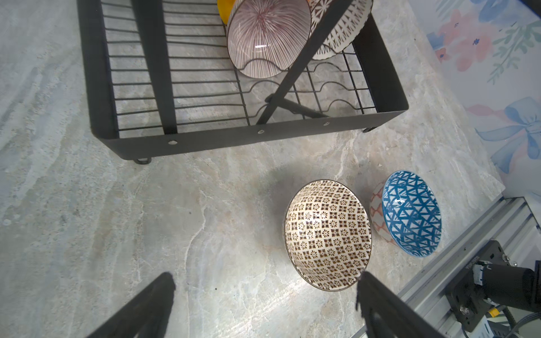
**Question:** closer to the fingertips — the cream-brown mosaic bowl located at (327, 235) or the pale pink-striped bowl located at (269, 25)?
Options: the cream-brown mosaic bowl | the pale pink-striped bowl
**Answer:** the cream-brown mosaic bowl

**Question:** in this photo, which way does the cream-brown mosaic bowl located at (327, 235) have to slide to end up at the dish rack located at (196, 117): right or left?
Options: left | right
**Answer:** left

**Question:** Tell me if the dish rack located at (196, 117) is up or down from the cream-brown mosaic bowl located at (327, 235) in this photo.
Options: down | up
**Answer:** up

